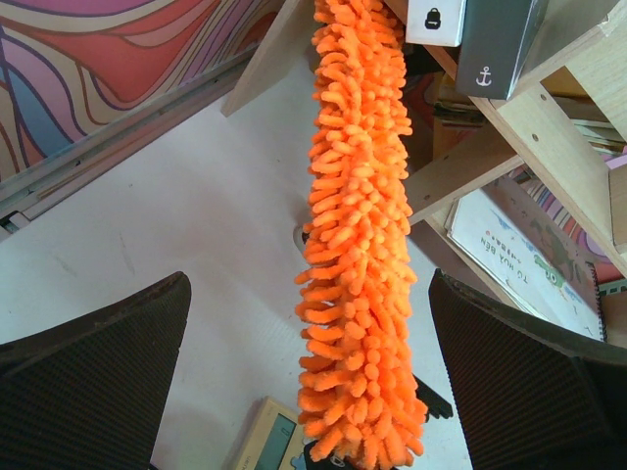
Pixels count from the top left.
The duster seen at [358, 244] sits 0.088 meters from the gripper's fingertips.
